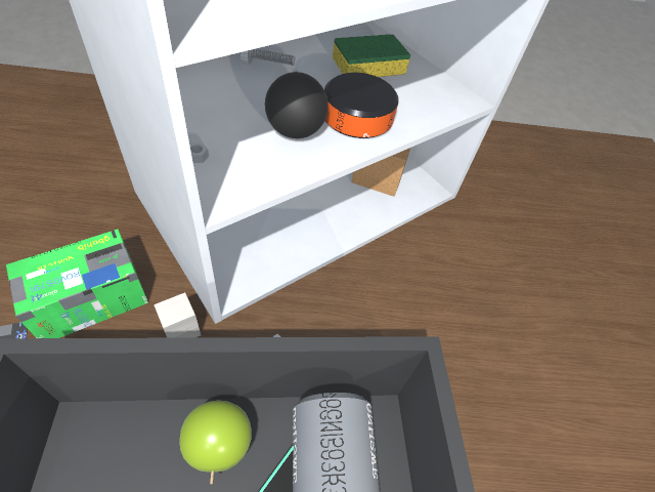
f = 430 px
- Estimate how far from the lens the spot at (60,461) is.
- 406 mm
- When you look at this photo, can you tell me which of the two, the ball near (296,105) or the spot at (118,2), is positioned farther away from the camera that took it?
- the ball near (296,105)
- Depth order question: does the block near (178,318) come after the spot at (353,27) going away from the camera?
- no
